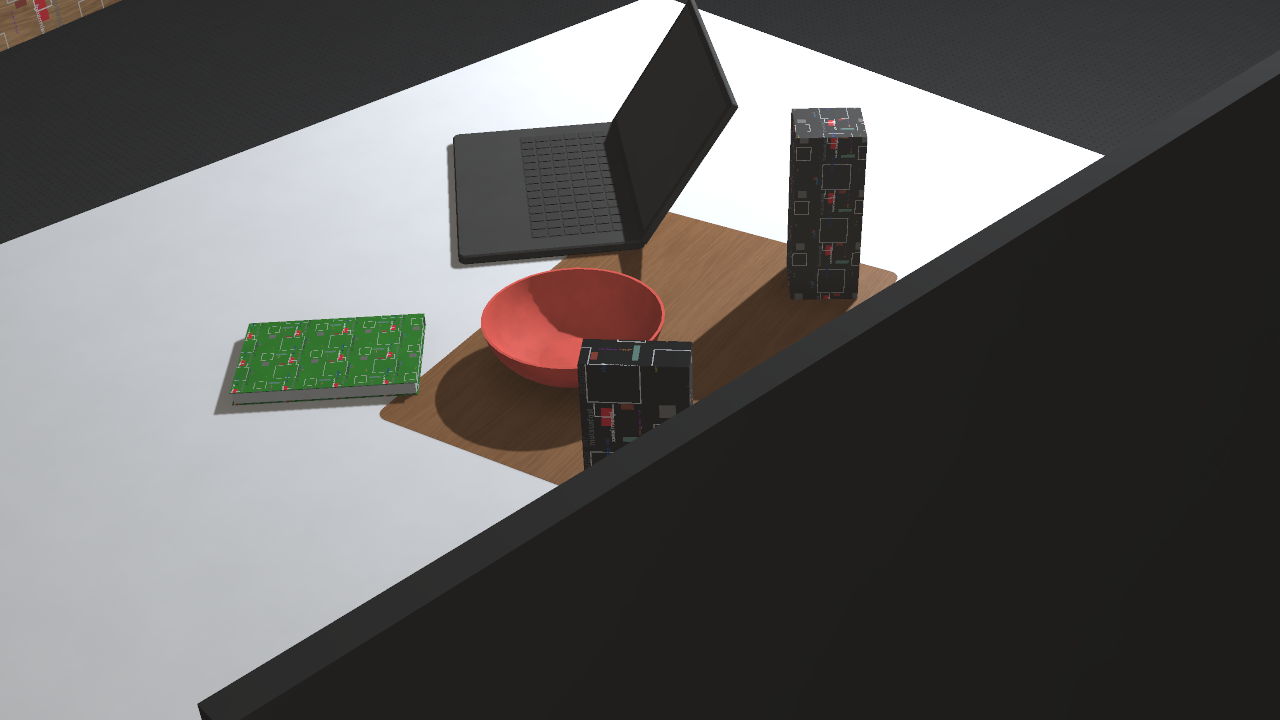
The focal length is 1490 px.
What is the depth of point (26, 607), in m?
1.272
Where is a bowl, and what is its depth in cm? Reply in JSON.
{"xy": [566, 317], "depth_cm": 159.2}
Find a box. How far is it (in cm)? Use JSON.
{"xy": [825, 202], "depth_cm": 156.2}
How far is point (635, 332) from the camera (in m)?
1.558
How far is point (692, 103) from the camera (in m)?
1.745
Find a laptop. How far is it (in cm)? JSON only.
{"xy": [595, 163], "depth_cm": 188.3}
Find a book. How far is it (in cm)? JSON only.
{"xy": [330, 359], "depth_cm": 153.7}
